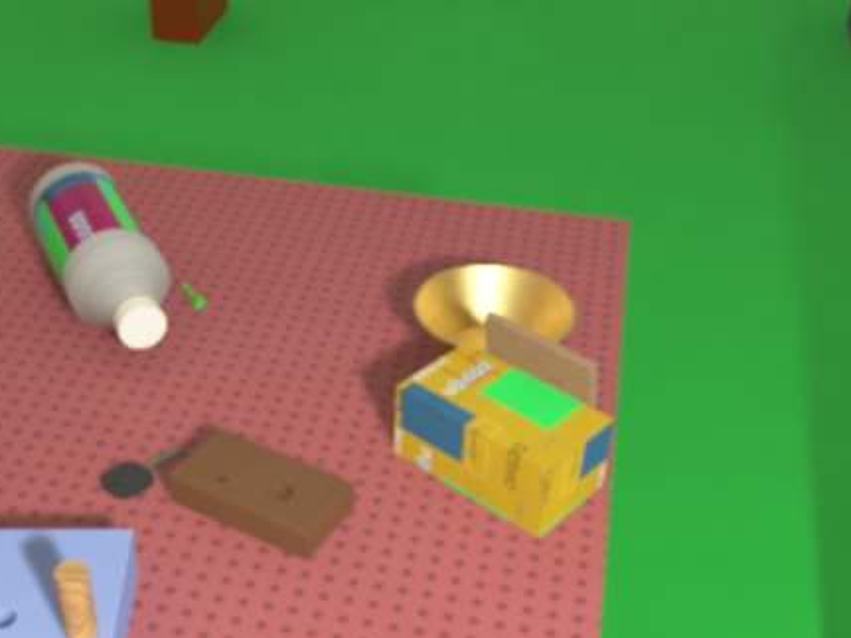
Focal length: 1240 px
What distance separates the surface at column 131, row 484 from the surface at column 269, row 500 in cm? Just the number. 9
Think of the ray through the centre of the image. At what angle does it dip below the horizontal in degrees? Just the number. 34
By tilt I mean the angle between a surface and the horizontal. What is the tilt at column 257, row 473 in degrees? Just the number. 0
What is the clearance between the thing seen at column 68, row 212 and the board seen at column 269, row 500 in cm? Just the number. 10
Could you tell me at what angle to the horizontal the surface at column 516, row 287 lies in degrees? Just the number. 61
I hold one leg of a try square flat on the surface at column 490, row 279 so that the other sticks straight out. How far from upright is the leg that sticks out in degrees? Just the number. 61
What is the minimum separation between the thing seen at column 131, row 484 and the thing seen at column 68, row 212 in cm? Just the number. 8
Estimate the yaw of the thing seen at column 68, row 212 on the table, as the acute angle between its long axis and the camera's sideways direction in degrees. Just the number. 63
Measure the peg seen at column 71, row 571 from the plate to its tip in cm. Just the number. 4
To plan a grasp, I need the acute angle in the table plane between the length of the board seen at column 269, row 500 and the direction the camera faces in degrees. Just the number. 63
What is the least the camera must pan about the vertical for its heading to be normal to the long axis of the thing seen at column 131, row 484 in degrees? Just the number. 48
